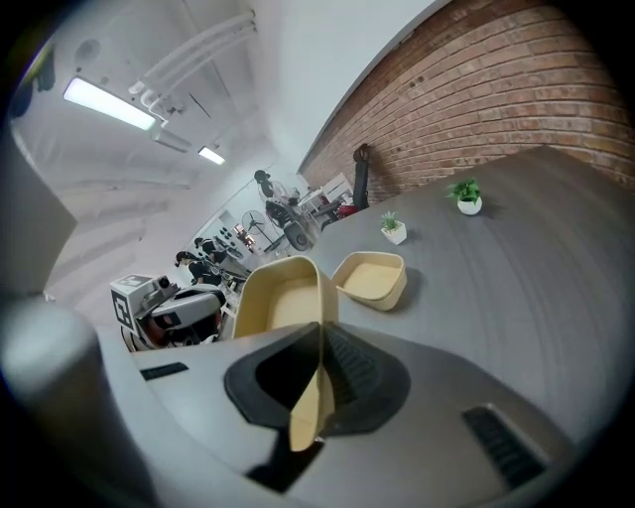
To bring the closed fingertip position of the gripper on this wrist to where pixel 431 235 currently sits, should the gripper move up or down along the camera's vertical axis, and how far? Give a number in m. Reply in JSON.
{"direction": "up", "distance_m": 0.086}

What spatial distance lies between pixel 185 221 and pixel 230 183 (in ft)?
6.477

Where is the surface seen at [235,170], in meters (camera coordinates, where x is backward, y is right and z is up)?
(-3.801, -2.600, 2.343)

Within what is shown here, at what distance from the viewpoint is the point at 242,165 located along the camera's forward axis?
3.807 metres

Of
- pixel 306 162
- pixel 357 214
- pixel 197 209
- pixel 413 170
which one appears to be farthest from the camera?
pixel 197 209

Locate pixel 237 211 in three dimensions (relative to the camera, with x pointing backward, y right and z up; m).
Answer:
(-4.225, -2.649, 1.145)

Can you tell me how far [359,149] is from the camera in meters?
1.201

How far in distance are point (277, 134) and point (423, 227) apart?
382.4 cm

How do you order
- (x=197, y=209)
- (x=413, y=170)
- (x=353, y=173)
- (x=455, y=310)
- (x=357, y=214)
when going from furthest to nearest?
(x=197, y=209)
(x=353, y=173)
(x=413, y=170)
(x=357, y=214)
(x=455, y=310)

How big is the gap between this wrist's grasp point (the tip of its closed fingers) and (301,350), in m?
0.027

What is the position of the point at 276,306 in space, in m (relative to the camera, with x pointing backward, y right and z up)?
(-0.166, -0.055, -0.068)

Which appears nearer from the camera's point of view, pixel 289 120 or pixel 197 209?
pixel 289 120

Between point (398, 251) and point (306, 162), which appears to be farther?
point (306, 162)

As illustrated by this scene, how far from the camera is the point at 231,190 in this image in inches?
156.30

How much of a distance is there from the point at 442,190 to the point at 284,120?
275.2 centimetres

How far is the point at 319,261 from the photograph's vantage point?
591 millimetres

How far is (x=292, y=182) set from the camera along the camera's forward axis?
170.95 inches

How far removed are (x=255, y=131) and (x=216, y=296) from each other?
4.981 meters

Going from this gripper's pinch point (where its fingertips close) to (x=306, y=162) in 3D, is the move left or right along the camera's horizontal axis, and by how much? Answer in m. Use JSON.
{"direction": "left", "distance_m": 0.378}

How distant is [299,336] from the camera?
0.085 metres

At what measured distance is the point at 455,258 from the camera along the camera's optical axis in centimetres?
24.7

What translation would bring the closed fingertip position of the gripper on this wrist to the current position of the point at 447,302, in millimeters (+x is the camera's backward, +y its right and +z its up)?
(-98, 221, -39)

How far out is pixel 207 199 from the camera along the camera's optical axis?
382.1 cm

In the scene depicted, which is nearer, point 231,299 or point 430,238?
point 430,238

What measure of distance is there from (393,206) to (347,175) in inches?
69.53

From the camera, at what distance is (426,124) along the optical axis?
65.4cm

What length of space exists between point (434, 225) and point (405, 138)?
0.961 metres
